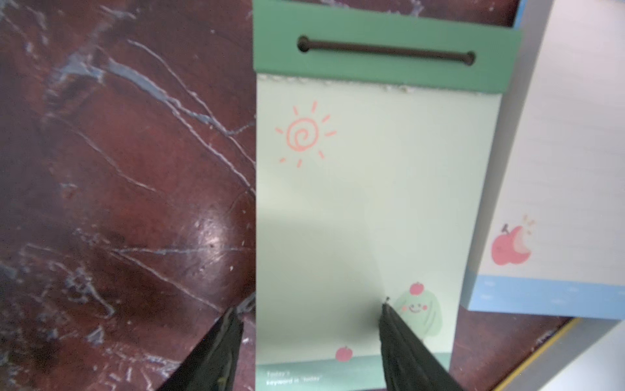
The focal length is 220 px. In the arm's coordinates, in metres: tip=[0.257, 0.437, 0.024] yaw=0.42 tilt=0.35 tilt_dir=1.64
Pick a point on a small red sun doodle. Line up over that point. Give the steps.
Small red sun doodle: pixel (302, 133)
Where the gripper would land: (308, 317)
Error right in the picture ≈ -0.003 m
Error up in the picture ≈ 0.071 m
Picture right, in the arm's axes = (cos(yaw), sin(yaw)) = (cos(0.42), sin(0.42)) = (0.913, 0.408)
Picture up, in the arm's axes = (-sin(yaw), cos(yaw)) = (-0.408, 0.913)
Move = error right × picture right + error up × picture up = -0.003 × (0.913, 0.408) + 0.071 × (-0.408, 0.913) = (-0.032, 0.064) m
Target = tip + move = (0.257, 0.437) + (-0.032, 0.064) = (0.225, 0.501) m
Distance to move = √((-0.032)² + 0.064²) = 0.072 m
Lined up already (within 0.02 m)? 0.072 ≥ 0.02, so no
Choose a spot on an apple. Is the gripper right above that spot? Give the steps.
Apple: pixel (343, 353)
Where the gripper would land: (308, 317)
Error right in the picture ≈ 0.016 m
Error up in the picture ≈ -0.017 m
Picture right, in the arm's axes = (cos(yaw), sin(yaw)) = (cos(0.42), sin(0.42)) = (0.913, 0.408)
Picture up, in the arm's axes = (-sin(yaw), cos(yaw)) = (-0.408, 0.913)
Move = error right × picture right + error up × picture up = 0.016 × (0.913, 0.408) + (-0.017) × (-0.408, 0.913) = (0.022, -0.009) m
Target = tip + move = (0.257, 0.437) + (0.022, -0.009) = (0.279, 0.428) m
Distance to move = √(0.022² + (-0.009)²) = 0.024 m
Lined up (within 0.02 m)? 0.024 ≥ 0.02, so no
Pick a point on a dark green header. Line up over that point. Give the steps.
Dark green header: pixel (285, 21)
Where the gripper would land: (308, 317)
Error right in the picture ≈ -0.010 m
Error up in the picture ≈ 0.103 m
Picture right, in the arm's axes = (cos(yaw), sin(yaw)) = (cos(0.42), sin(0.42)) = (0.913, 0.408)
Picture up, in the arm's axes = (-sin(yaw), cos(yaw)) = (-0.408, 0.913)
Move = error right × picture right + error up × picture up = -0.010 × (0.913, 0.408) + 0.103 × (-0.408, 0.913) = (-0.051, 0.090) m
Target = tip + move = (0.257, 0.437) + (-0.051, 0.090) = (0.206, 0.527) m
Distance to move = √((-0.051)² + 0.090²) = 0.103 m
Lined up already (within 0.02 m)? 0.103 ≥ 0.02, so no
